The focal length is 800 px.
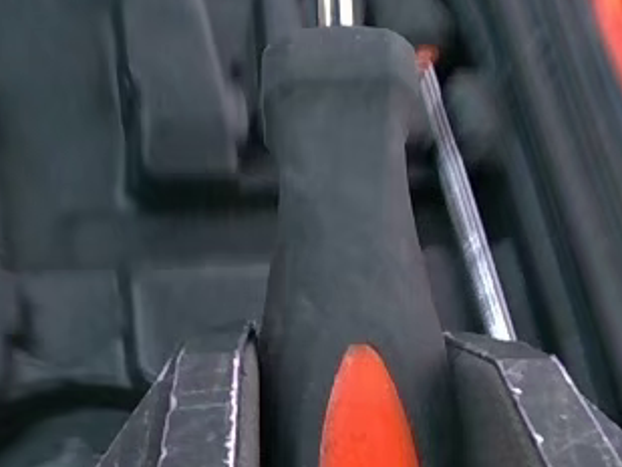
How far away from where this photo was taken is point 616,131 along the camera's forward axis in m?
0.169

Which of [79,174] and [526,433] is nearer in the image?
[526,433]

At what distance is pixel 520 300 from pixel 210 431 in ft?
0.336

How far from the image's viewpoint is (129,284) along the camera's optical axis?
13.5 cm

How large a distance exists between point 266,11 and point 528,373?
0.116 meters

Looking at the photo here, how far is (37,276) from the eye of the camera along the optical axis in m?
0.135

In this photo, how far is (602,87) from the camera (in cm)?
17.4

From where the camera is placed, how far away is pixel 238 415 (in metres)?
0.071

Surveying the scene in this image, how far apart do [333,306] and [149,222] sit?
7.1 centimetres

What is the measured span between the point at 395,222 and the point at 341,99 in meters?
0.019

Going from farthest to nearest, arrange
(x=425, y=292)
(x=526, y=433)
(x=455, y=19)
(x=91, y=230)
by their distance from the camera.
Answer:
(x=455, y=19), (x=91, y=230), (x=425, y=292), (x=526, y=433)

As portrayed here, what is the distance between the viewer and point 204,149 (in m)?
0.155

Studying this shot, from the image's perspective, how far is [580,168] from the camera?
16.3 cm

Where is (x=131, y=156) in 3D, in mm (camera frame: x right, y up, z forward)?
(-34, 15, 156)

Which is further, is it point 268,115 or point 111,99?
point 111,99

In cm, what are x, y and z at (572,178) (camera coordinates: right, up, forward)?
(5.2, 1.1, 16.1)

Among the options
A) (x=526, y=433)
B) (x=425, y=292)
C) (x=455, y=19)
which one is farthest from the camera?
(x=455, y=19)

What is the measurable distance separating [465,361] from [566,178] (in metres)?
0.084

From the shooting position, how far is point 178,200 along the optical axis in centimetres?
15.5

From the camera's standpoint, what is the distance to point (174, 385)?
0.248 feet

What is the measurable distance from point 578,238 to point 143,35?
0.094m

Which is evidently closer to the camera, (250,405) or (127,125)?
(250,405)

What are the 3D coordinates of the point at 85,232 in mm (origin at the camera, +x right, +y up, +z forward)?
(-41, 0, 146)
